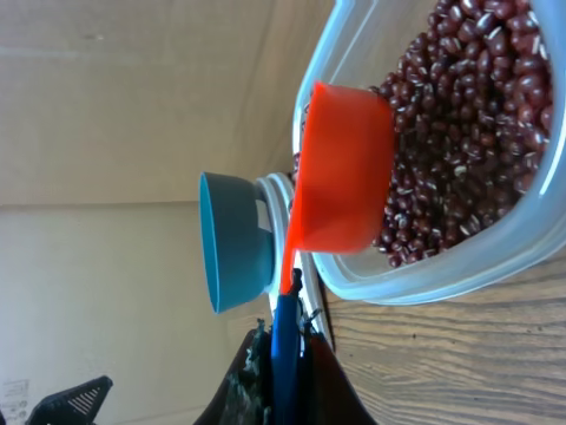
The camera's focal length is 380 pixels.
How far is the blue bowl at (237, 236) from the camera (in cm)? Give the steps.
Physical size ≈ 13.9 cm
Opposite edges: (231, 176), (243, 303)
Apparent size = √((243 − 231)² + (303 − 176)²) = 128 px
Depth = focal length × physical size / apparent size = 380 × 13.9 / 128 = 41.3 cm
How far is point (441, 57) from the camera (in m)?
0.155
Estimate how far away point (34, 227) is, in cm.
110.1
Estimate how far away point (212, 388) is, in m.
1.159
